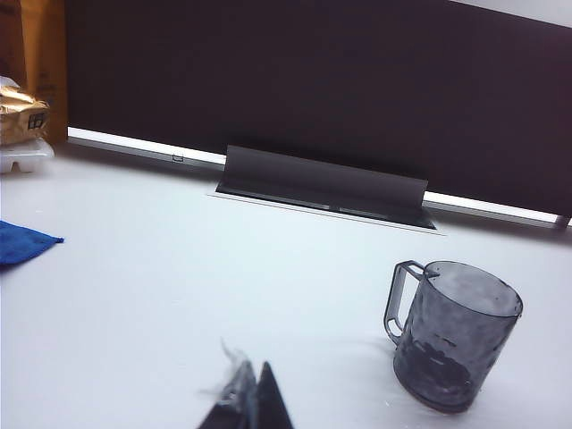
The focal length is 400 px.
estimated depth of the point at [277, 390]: 0.316 m
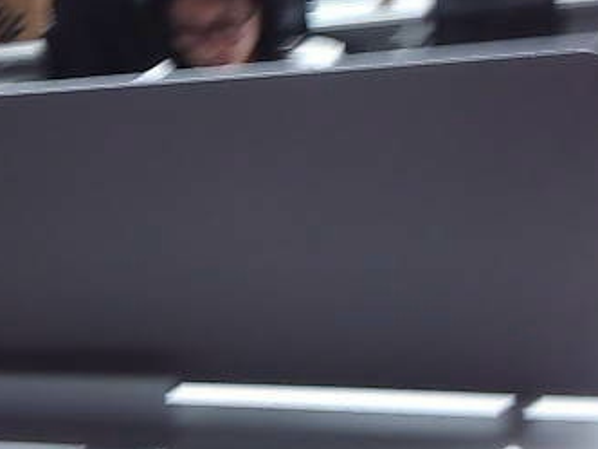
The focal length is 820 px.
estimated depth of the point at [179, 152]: 0.736 m
